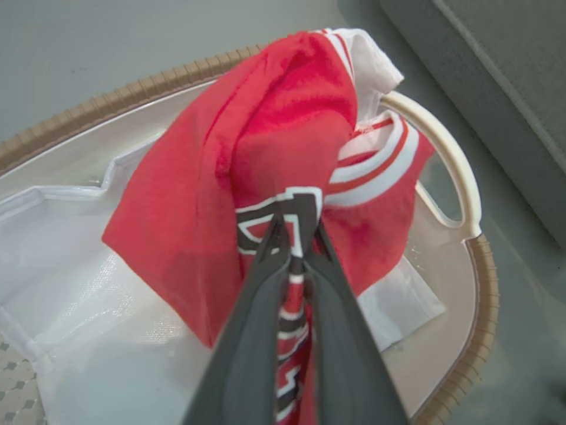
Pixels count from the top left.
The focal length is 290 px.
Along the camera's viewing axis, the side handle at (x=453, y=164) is 16.3 centimeters out.
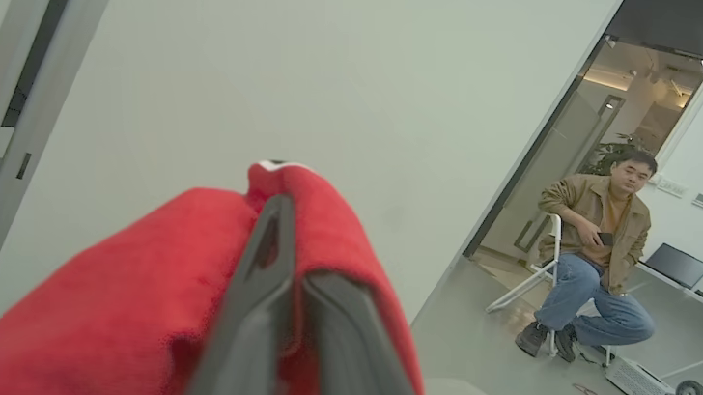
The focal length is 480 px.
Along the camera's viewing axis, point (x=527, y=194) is 381.3 centimeters out.
